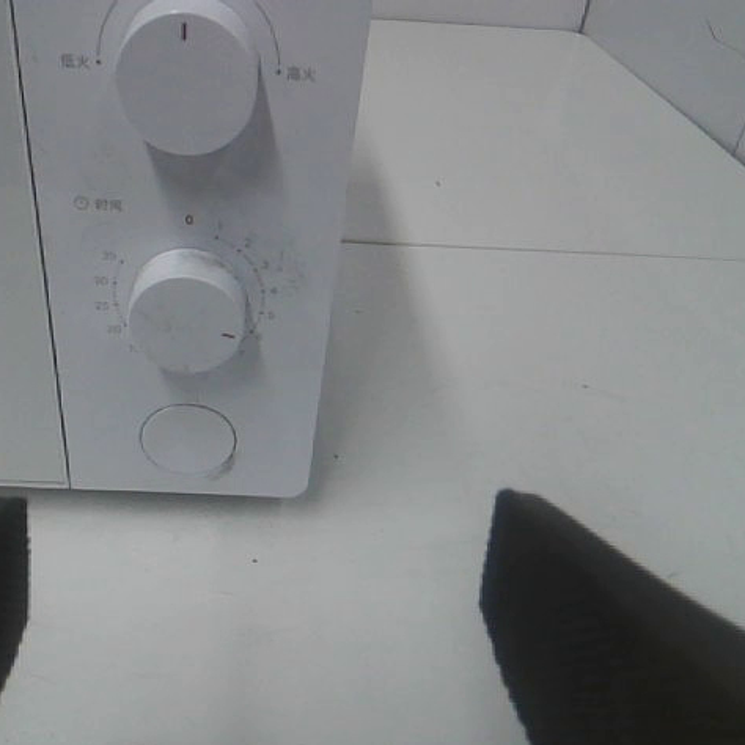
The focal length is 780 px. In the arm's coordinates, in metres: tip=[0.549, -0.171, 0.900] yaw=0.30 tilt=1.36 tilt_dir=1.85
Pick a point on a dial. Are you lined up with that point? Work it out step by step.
Dial: at (186, 74)
Going straight down, the gripper lands: below the image
Error right in the image ≈ -0.019 m
Error up in the image ≈ 0.120 m
Image right, in the arm's axes = (cos(yaw), sin(yaw)) = (cos(0.30), sin(0.30)) = (0.955, 0.296)
Image up, in the arm's axes = (-sin(yaw), cos(yaw)) = (-0.296, 0.955)
Move = error right · image right + error up · image up = -0.019 · (0.955, 0.296) + 0.120 · (-0.296, 0.955) = (-0.054, 0.109) m
Target = tip + move = (0.549, -0.171) + (-0.054, 0.109) = (0.495, -0.062) m
Length of the move = √((-0.054)² + 0.109²) = 0.122 m
Lined up (within 0.02 m)? 0.122 ≥ 0.02, so no
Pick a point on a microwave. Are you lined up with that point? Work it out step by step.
Microwave: at (49, 219)
Going straight down, the gripper lands: below the image
Error right in the image ≈ -0.061 m
Error up in the image ≈ 0.139 m
Image right, in the arm's axes = (cos(yaw), sin(yaw)) = (cos(0.30), sin(0.30)) = (0.955, 0.296)
Image up, in the arm's axes = (-sin(yaw), cos(yaw)) = (-0.296, 0.955)
Move = error right · image right + error up · image up = -0.061 · (0.955, 0.296) + 0.139 · (-0.296, 0.955) = (-0.099, 0.115) m
Target = tip + move = (0.549, -0.171) + (-0.099, 0.115) = (0.450, -0.056) m
Length of the move = √((-0.099)² + 0.115²) = 0.152 m
Lined up (within 0.02 m)? 0.152 ≥ 0.02, so no
